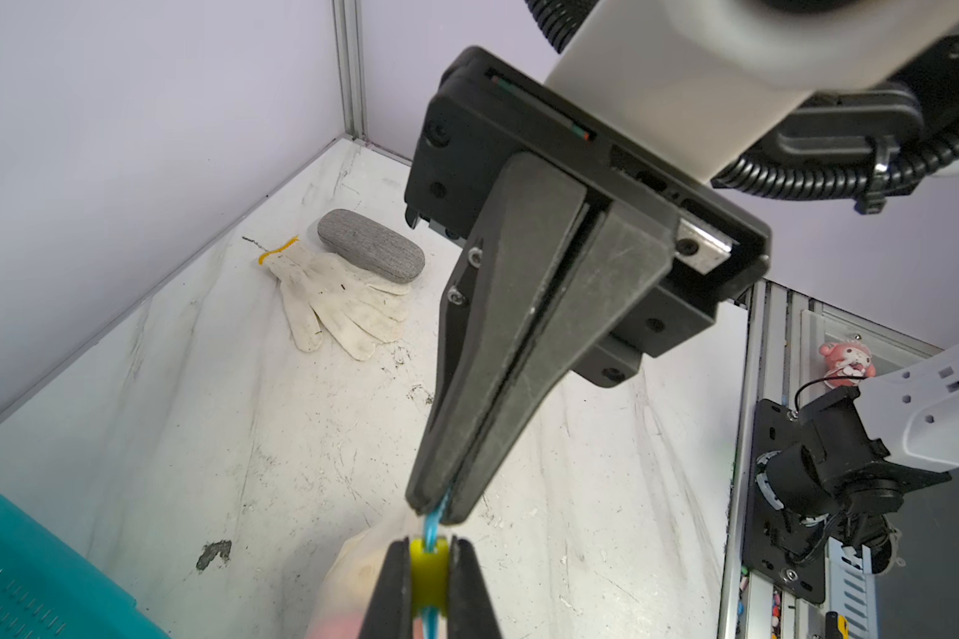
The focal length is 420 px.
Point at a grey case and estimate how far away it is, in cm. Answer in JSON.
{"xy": [370, 254], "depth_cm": 56.5}
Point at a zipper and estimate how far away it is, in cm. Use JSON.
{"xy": [433, 530], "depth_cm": 9.1}
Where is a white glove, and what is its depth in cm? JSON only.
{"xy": [344, 303], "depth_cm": 54.7}
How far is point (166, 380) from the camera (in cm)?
47.7
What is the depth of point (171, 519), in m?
0.399
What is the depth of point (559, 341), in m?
0.098
